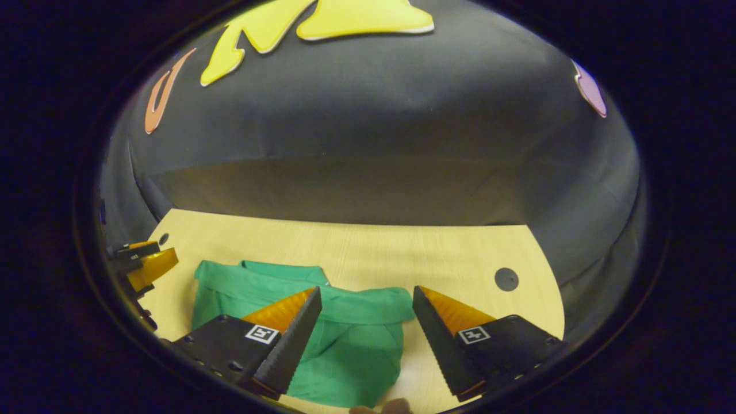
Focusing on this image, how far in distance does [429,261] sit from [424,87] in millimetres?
278

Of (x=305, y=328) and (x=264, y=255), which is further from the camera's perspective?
(x=264, y=255)

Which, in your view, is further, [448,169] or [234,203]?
[234,203]

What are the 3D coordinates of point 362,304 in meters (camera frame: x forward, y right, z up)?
(0.217, -0.009, -0.139)

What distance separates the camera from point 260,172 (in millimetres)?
244

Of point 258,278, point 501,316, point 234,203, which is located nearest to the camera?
point 501,316

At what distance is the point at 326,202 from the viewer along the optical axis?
29.9cm

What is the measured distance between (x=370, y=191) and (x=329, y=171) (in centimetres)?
6.9

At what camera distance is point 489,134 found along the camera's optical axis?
0.538 ft

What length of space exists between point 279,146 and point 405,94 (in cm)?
16.9

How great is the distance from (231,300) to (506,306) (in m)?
0.44

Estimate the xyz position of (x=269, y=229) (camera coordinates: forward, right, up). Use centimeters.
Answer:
(33.9, -20.7, -4.0)

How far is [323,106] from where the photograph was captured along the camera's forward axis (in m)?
0.16

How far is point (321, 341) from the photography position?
0.555 ft

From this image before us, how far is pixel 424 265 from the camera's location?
27.4 cm

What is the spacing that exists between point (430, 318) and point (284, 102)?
0.887 ft

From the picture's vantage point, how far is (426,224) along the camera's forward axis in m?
0.34

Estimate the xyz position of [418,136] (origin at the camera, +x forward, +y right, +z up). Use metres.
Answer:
(0.184, 0.055, 0.097)

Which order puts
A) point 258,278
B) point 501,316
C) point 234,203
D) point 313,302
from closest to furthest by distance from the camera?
point 313,302
point 501,316
point 258,278
point 234,203

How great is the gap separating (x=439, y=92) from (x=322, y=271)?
0.31 m

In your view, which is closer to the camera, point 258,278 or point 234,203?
point 258,278

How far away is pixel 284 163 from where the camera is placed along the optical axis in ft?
0.75

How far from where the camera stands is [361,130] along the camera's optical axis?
18.4cm
